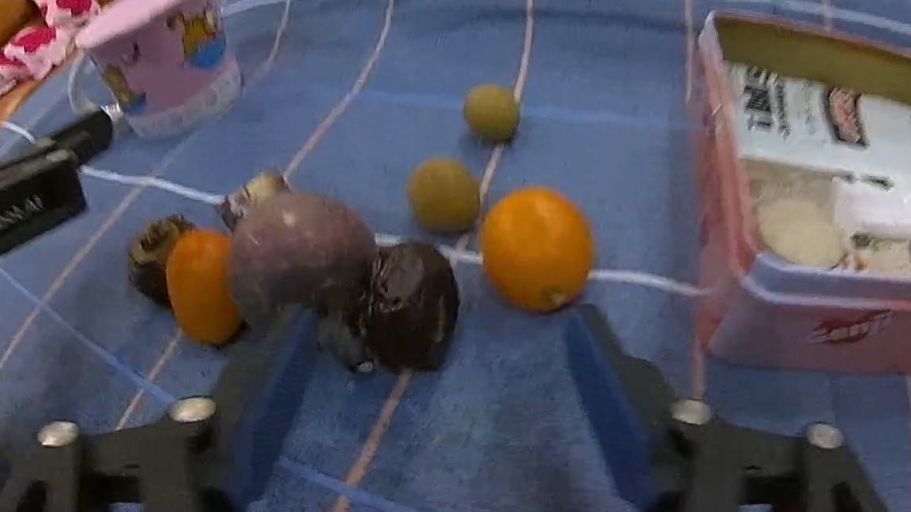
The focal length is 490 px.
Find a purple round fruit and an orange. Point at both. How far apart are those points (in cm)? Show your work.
Purple round fruit: pixel (302, 250), depth ≈ 13.0 cm
Orange: pixel (536, 240), depth ≈ 14.2 cm
Gap in the image plane ≈ 6.6 cm
Depth gap = 14.2 − 13.0 = 1.2 cm
Total distance = √(gap in the image plane² + depth gap²) = √(6.6² + 1.2²) = 6.7 cm
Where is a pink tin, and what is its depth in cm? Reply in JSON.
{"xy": [169, 67], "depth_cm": 25.1}
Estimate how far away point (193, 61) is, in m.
0.262
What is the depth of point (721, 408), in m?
0.116
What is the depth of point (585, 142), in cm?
21.2
